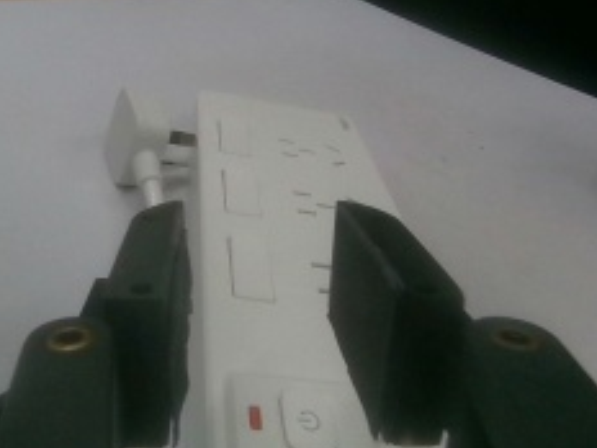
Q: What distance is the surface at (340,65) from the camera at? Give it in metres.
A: 0.443 m from the camera.
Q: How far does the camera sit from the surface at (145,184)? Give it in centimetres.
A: Somewhere near 21.8 cm.
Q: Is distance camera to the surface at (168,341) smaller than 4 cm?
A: No.
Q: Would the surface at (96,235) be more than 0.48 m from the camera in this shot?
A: No.
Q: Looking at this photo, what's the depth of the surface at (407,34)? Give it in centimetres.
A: Close to 57.0 cm.
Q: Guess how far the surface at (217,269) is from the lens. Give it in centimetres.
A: Maybe 18.2 cm.
